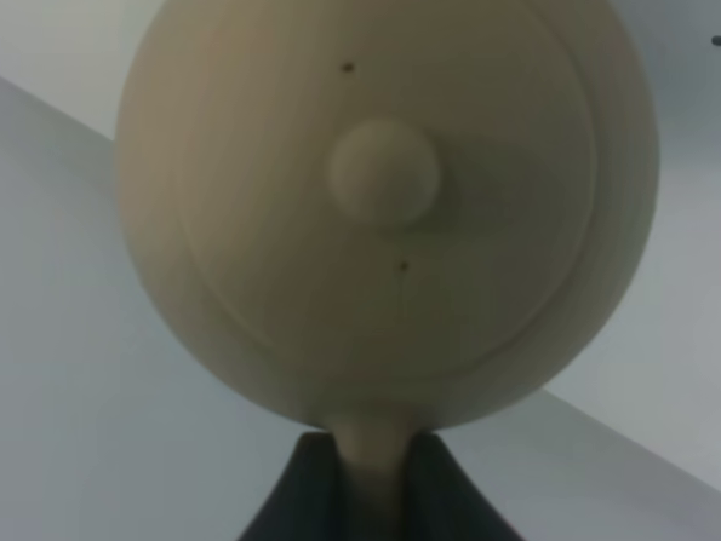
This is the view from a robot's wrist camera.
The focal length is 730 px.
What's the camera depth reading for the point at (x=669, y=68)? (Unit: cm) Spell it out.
Nineteen centimetres.
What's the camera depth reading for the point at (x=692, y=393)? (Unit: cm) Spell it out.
Twenty-nine centimetres.
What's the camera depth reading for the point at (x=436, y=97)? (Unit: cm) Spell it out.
Ten centimetres.
